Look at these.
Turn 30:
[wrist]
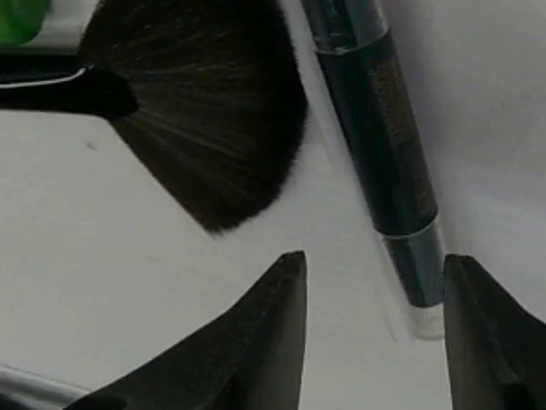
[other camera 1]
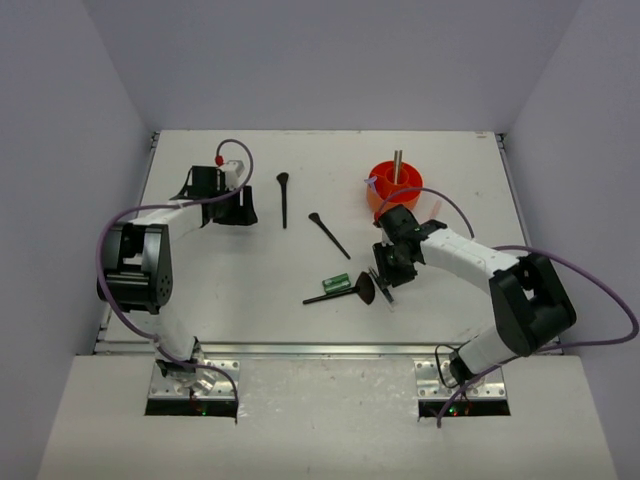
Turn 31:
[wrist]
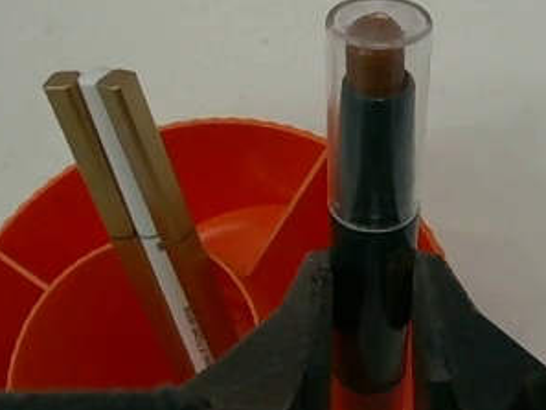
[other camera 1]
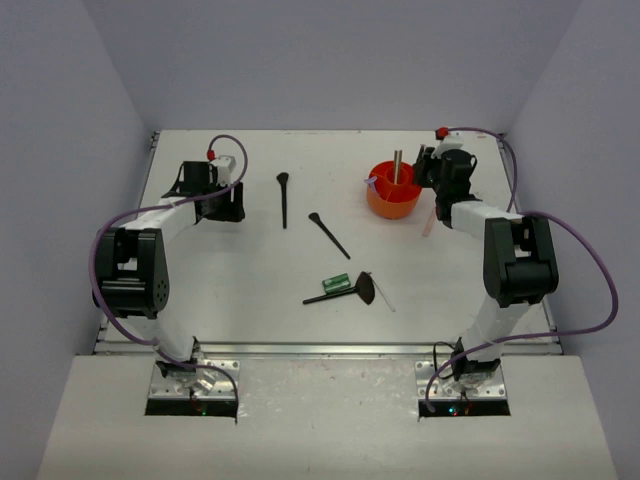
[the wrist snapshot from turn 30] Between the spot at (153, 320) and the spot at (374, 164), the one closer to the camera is the spot at (374, 164).
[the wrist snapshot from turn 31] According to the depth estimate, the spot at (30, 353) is 0.187 meters from the camera.
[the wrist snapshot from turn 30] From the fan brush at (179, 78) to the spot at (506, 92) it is 0.072 meters.
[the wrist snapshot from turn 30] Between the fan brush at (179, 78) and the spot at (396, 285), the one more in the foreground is the fan brush at (179, 78).
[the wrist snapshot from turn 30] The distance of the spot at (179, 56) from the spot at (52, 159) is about 0.063 meters.
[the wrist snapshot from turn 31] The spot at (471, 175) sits 0.280 meters from the camera.
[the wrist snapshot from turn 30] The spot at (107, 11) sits 0.151 meters from the camera.
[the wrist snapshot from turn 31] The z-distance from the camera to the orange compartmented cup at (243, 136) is 0.210 meters.
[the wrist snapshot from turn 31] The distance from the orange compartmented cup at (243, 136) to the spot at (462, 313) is 0.116 meters.
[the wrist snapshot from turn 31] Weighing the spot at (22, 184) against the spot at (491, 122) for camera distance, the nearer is the spot at (491, 122).
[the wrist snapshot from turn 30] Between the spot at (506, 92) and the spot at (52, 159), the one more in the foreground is the spot at (506, 92).
